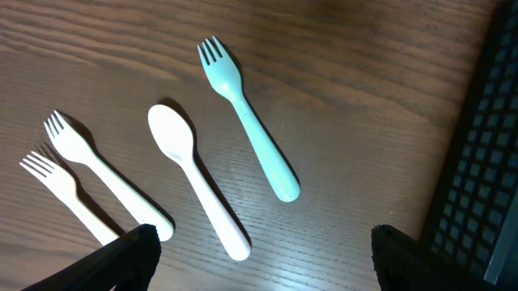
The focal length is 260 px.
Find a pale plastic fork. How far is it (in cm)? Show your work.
Location: (223, 76)
Edges: (205, 40), (290, 201)
Span in pixels = √((290 − 205)² + (201 − 40)²) = 182 px
Actual span ≈ 15.9 cm
Depth = focal length × actual span / span in pixels = 260 × 15.9 / 182 = 22.7 cm
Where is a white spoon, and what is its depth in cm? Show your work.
Location: (170, 128)
Edges: (157, 104), (237, 260)
Span in pixels = √((237 − 157)² + (260 − 104)²) = 175 px
Actual span ≈ 15.9 cm
Depth = focal length × actual span / span in pixels = 260 × 15.9 / 175 = 23.6 cm
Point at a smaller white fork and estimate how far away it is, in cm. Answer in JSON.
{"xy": [49, 173], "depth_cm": 24.8}
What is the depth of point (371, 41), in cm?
22.1
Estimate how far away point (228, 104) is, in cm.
23.4
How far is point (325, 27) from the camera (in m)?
0.22
